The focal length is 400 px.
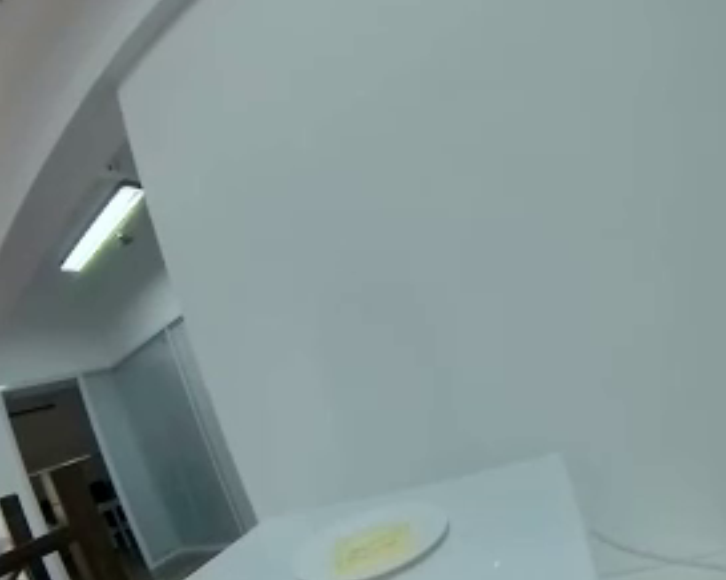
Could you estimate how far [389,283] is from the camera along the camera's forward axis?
0.633 meters

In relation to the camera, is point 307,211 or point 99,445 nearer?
point 307,211

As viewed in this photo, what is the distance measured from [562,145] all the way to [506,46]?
17.1cm

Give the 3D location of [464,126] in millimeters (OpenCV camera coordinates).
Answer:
(145, -241, 592)

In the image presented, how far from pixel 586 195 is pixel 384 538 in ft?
1.615

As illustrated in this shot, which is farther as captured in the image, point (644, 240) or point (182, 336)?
point (182, 336)

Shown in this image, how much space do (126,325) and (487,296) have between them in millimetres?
4216

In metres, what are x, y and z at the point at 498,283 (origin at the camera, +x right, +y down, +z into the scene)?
(0.189, -0.014, 0.563)

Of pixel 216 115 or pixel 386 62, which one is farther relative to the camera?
pixel 216 115

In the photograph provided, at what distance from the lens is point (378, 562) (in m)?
0.278

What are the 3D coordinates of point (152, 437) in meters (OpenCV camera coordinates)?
(-2.302, 1.513, 3.816)

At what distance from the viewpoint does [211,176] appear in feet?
2.651

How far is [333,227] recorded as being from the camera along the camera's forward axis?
0.679m

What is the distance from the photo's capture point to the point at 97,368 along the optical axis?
3969 mm

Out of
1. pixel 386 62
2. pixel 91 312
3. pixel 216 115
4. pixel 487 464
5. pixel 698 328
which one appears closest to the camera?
pixel 698 328

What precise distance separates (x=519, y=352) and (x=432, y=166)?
0.976 feet

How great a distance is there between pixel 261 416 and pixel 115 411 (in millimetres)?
4274

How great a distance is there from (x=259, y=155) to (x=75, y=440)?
441.4 centimetres

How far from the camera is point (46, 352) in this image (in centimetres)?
353.3

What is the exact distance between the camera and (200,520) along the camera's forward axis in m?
3.557

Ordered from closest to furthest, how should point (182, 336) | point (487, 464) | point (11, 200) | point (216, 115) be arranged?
point (487, 464) → point (216, 115) → point (11, 200) → point (182, 336)

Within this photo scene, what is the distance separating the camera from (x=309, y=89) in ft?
2.322

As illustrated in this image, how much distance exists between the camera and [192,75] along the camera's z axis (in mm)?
842
